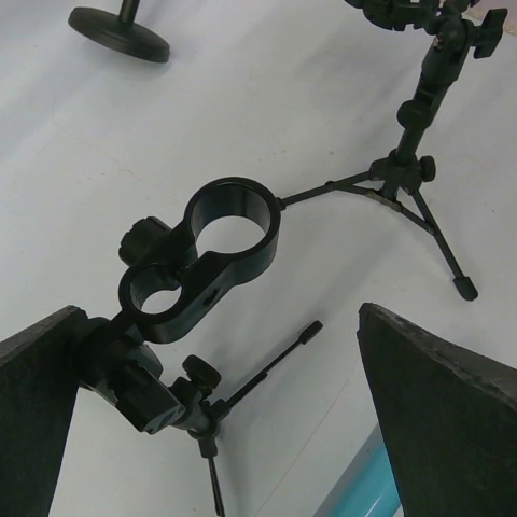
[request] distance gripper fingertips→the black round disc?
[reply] 43.0 cm.
